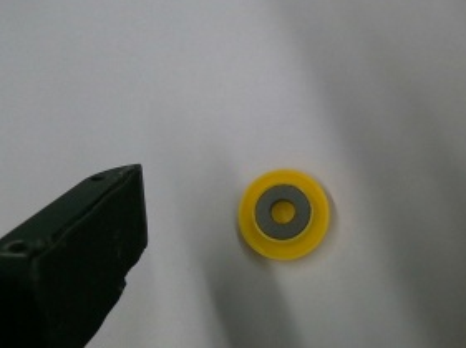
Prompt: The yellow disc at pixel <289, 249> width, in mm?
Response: To fit around the yellow disc at pixel <289, 249>, the fingers should spread 30 millimeters.

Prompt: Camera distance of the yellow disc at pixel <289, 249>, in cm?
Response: The z-distance from the camera to the yellow disc at pixel <289, 249> is 11.5 centimeters.

